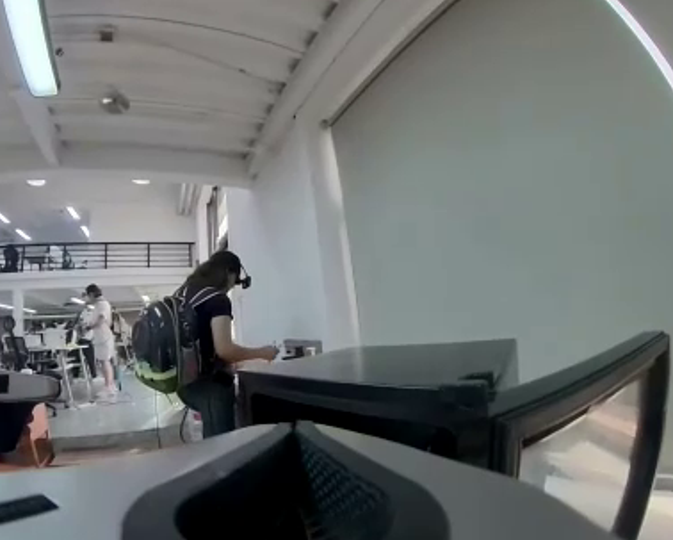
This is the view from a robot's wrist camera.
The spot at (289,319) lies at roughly 6.6 ft from the camera.
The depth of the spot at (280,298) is 7.0 ft.
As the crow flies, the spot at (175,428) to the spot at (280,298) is 5.1 ft.
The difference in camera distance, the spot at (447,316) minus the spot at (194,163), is -3.7 ft.
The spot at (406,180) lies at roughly 4.5 ft from the camera.
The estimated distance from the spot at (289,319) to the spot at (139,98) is 6.8 ft.
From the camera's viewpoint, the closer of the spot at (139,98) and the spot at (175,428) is the spot at (139,98).
